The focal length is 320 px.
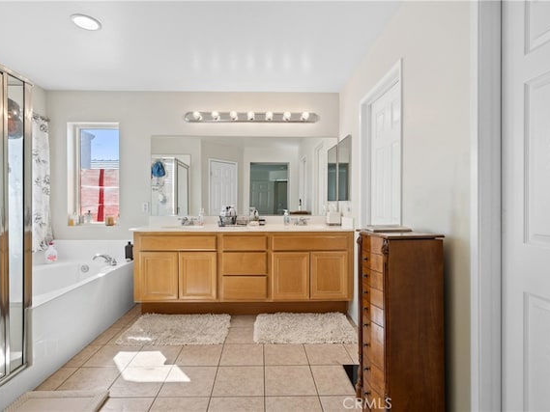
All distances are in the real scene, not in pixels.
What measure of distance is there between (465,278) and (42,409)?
2.26 m

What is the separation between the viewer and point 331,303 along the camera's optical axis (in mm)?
3323

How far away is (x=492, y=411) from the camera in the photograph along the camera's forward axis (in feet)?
4.37

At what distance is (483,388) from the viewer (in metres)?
1.32

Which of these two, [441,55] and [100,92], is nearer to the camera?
[441,55]

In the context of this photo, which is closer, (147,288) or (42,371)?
(42,371)

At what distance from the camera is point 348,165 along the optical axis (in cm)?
322

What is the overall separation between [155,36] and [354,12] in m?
1.44

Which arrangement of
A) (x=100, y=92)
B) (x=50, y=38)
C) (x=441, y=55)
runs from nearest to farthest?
1. (x=441, y=55)
2. (x=50, y=38)
3. (x=100, y=92)

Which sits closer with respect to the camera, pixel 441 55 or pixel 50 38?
pixel 441 55

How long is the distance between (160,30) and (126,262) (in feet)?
7.49

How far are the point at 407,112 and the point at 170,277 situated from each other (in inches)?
97.7

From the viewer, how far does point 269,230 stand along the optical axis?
3175 mm

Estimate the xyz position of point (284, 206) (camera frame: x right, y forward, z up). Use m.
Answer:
(0.11, 3.73, 0.00)

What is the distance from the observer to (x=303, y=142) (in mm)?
3721

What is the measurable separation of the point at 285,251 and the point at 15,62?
2.99 m

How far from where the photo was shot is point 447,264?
1562mm

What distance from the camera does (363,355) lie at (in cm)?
177

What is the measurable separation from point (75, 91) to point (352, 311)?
3.79m

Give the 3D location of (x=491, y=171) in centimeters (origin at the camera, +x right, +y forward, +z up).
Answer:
(88, 133, 14)

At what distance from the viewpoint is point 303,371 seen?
2167 millimetres

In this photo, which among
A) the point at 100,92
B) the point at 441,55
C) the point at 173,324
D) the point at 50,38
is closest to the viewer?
the point at 441,55

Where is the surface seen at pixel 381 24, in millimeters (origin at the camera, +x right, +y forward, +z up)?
(736, 2256, 1261)
